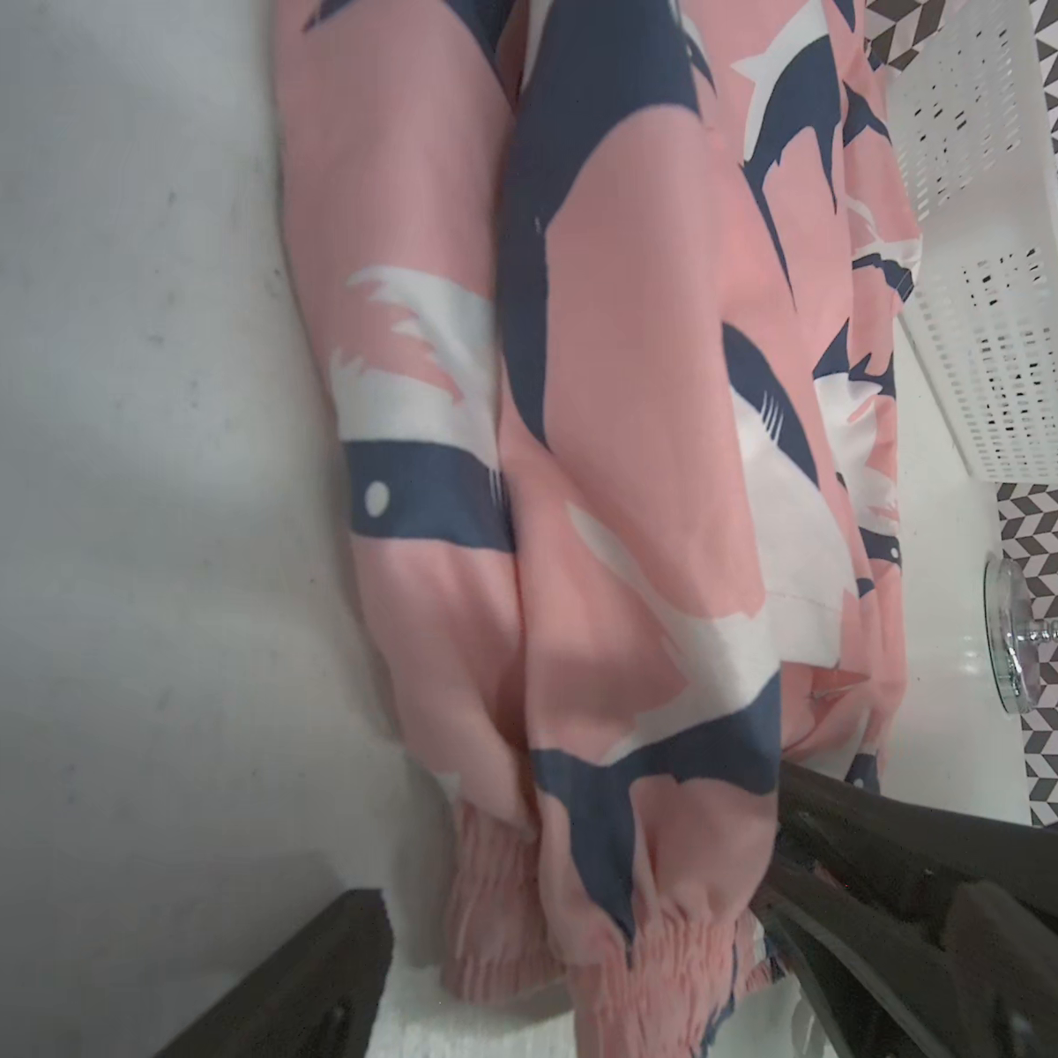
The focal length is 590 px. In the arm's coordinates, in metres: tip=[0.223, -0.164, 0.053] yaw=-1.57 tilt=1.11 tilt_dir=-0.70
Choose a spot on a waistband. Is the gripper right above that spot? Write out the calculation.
Waistband: pixel (504, 927)
Where the gripper would land: (591, 882)
Offset right in the picture ≈ -0.002 m
Offset up in the picture ≈ -0.009 m
Picture right, in the arm's axes = (cos(yaw), sin(yaw)) = (cos(-1.57), sin(-1.57)) = (0.001, -1.000)
Picture up, in the arm's axes = (-sin(yaw), cos(yaw)) = (1.000, 0.001)
Move = offset right · picture right + offset up · picture up = -0.002 · (0.001, -1.000) + (-0.009) · (1.000, 0.001) = (-0.009, 0.002) m
New position = tip + move = (0.223, -0.164) + (-0.009, 0.002) = (0.214, -0.162) m
Length of the move = √((-0.009)² + 0.002²) = 0.009 m
Lined up (within 0.02 m)? 0.009 < 0.02, so yes
